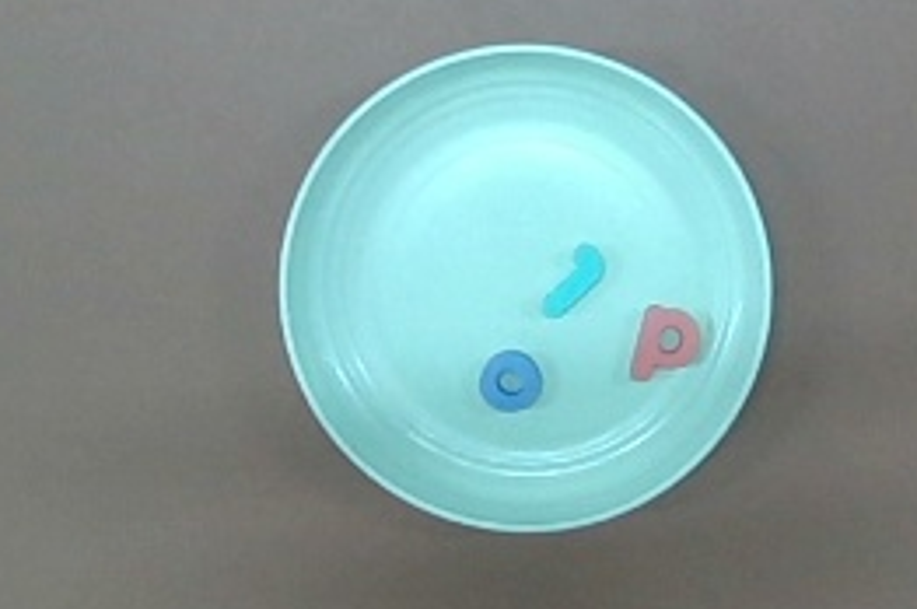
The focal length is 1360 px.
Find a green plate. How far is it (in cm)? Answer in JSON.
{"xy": [526, 288], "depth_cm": 56.6}
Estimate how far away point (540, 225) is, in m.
0.563
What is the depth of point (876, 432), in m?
0.577
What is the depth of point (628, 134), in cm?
55.5
